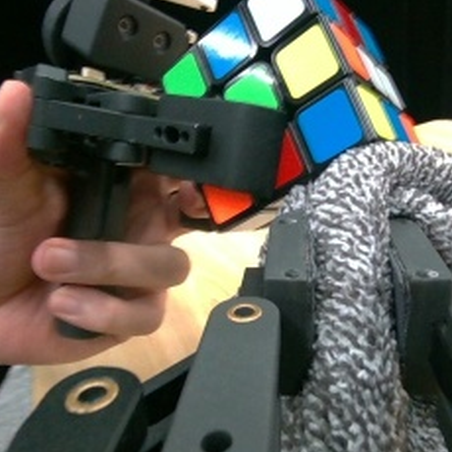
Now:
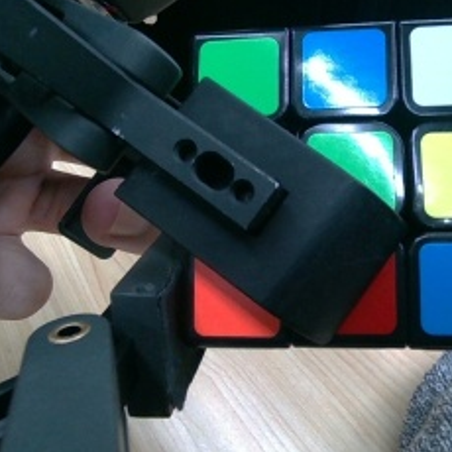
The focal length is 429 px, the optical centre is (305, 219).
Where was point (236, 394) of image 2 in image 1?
hidden
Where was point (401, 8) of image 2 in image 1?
out of view
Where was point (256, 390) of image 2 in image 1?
hidden
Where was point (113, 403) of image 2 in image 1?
on the gripper
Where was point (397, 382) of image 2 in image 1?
out of view
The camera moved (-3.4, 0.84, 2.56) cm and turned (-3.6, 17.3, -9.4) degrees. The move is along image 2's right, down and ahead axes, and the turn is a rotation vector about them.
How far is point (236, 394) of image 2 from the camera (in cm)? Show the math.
Match in image 1: hidden, so can't triangulate
Depth ≈ 19.9 cm
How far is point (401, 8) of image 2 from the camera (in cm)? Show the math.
Match in image 1: out of view, so can't triangulate
Depth ≈ 122.6 cm
